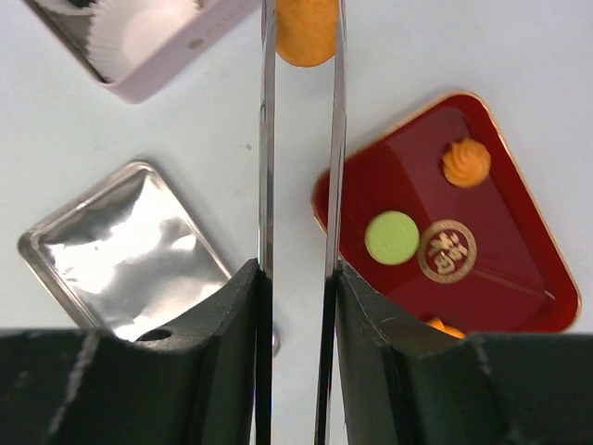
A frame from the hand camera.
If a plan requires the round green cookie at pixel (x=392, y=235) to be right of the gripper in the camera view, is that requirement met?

yes

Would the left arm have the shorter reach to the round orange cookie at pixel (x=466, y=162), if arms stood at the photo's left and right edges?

no

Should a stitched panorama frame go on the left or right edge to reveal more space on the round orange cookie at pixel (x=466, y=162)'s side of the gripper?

right

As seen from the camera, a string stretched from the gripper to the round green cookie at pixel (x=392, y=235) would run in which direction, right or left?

right

